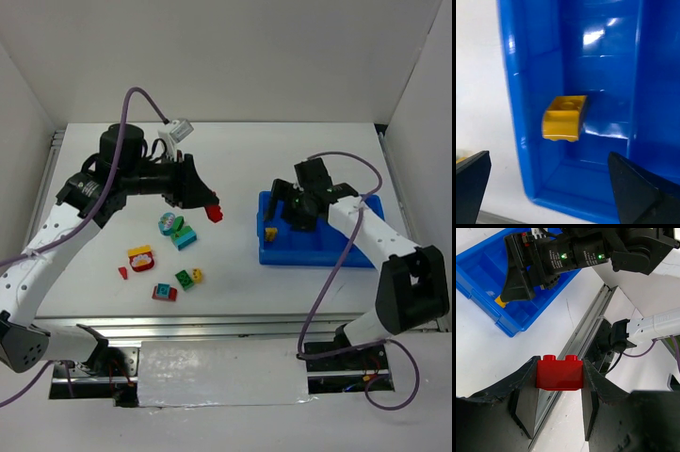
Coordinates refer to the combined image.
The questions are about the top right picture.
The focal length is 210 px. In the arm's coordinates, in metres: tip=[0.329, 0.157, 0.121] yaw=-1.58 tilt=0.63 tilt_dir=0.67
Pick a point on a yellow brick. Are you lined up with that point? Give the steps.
Yellow brick: at (564, 118)
Spot straight below the gripper: (568, 136)
Offset right in the image ≈ -0.006 m
Offset up in the image ≈ 0.014 m
Image right, in the arm's axes = (cos(yaw), sin(yaw)) = (cos(-1.58), sin(-1.58)) = (-0.009, -1.000)
Image up, in the arm's axes = (-sin(yaw), cos(yaw)) = (1.000, -0.009)
Move = offset right · image right + offset up · image up = -0.006 · (-0.009, -1.000) + 0.014 · (1.000, -0.009) = (0.014, 0.006) m
Target = tip + move = (0.329, 0.157) + (0.014, 0.006) = (0.343, 0.163) m
Distance to move = √(0.014² + 0.006²) = 0.015 m
Lined up (within 0.02 m)? 0.015 < 0.02, so yes
